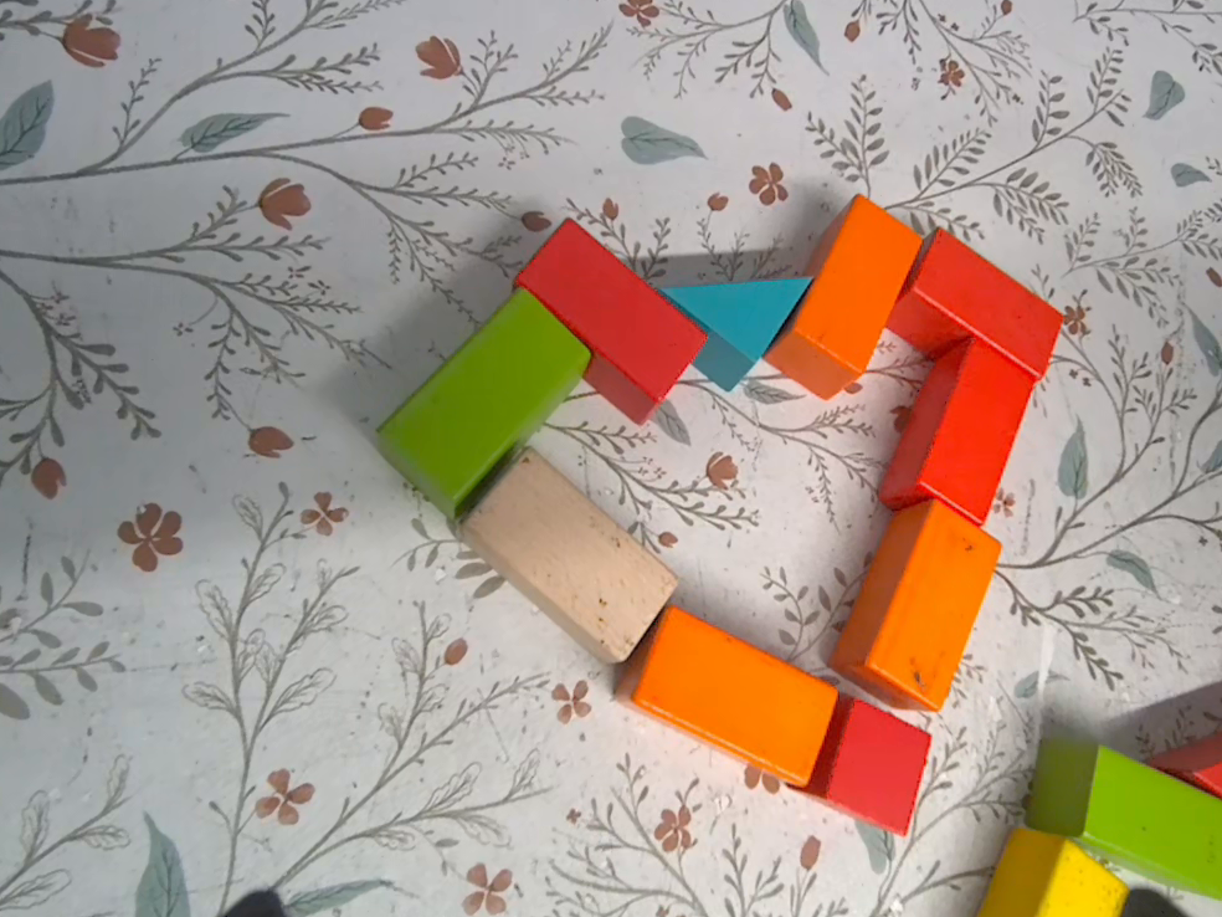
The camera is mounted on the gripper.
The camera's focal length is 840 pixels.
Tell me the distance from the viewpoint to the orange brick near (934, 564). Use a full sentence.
Judging by eye, the orange brick near (934, 564) is 276 millimetres from the camera.

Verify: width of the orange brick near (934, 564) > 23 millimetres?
Yes

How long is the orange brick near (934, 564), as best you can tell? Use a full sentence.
The estimated length of the orange brick near (934, 564) is 63 millimetres.

